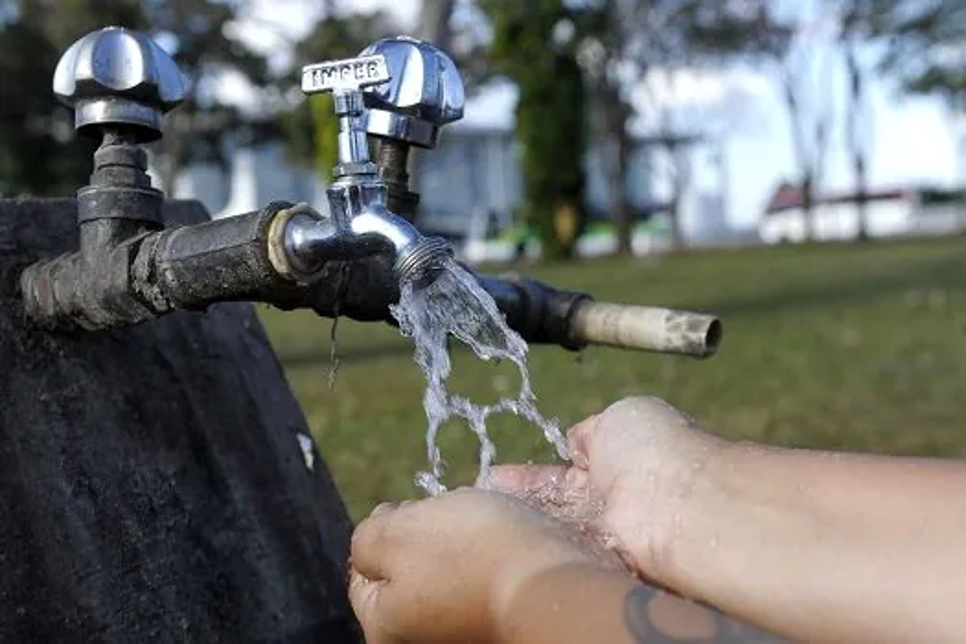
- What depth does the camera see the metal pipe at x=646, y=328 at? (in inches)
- Roughly 41.3 in.
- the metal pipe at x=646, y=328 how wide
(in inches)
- My estimate is 0.8 in.
